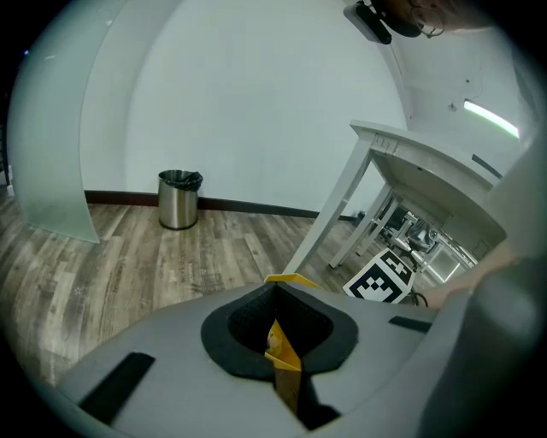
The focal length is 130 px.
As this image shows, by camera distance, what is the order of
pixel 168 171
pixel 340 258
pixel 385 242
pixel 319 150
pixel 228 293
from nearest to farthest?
pixel 228 293, pixel 168 171, pixel 340 258, pixel 319 150, pixel 385 242

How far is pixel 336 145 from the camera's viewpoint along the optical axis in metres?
1.19

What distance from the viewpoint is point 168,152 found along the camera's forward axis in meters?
0.61

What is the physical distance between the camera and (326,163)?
49.95 inches

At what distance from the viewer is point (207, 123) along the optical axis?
63.0cm

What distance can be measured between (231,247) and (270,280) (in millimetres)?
475

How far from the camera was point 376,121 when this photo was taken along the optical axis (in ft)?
4.15

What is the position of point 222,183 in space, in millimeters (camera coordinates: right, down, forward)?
(-385, -252, 895)

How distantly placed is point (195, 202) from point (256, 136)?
607 millimetres

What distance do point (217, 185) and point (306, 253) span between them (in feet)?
2.54

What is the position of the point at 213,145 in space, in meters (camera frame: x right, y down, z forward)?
(-0.397, -0.469, 0.721)

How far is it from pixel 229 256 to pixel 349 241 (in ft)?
2.57

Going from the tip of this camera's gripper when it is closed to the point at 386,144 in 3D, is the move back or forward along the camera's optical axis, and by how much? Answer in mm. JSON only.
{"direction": "forward", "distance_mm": 149}

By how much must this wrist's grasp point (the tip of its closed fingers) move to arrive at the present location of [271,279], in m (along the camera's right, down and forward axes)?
(-0.017, 0.100, 0.192)

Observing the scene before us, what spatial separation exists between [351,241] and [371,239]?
0.73 metres

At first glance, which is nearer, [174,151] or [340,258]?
[174,151]

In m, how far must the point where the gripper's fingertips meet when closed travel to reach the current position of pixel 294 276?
0.26

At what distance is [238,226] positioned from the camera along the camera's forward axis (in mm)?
909

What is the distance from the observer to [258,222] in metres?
1.06

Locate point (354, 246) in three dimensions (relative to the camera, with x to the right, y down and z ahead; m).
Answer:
(0.578, 0.213, 0.843)

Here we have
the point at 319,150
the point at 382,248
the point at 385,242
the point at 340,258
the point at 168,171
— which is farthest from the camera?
the point at 385,242

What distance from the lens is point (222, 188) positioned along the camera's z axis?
3.010ft

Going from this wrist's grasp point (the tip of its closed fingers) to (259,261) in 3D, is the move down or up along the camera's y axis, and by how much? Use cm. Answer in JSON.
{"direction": "down", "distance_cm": 19.5}

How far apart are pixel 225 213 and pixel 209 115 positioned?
698mm

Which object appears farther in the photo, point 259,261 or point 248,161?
point 248,161

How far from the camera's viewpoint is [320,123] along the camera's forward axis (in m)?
0.97

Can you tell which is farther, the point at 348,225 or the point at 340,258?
the point at 348,225
